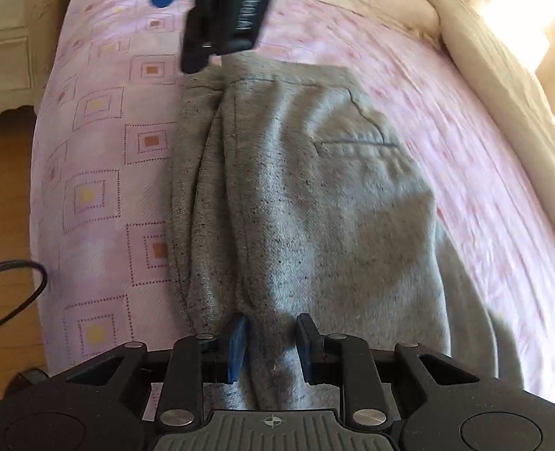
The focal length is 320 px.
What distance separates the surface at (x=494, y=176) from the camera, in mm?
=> 460 millimetres
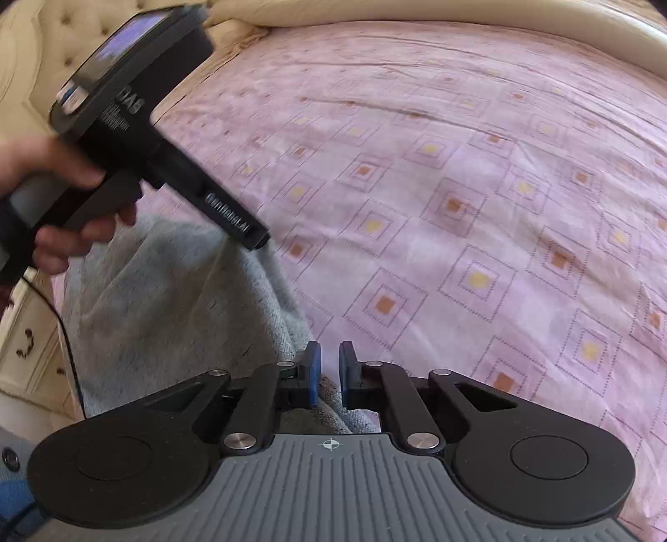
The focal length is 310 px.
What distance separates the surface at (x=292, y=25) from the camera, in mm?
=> 591 millimetres
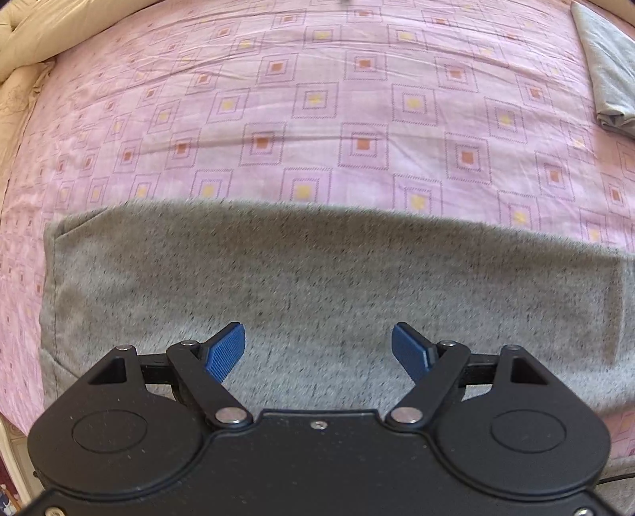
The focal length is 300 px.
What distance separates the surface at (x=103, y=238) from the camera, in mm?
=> 234 millimetres
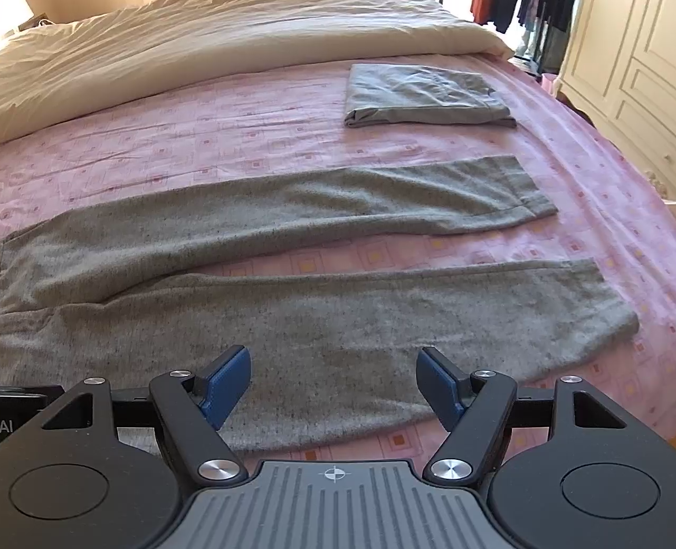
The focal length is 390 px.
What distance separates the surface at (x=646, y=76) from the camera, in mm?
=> 1188 millimetres
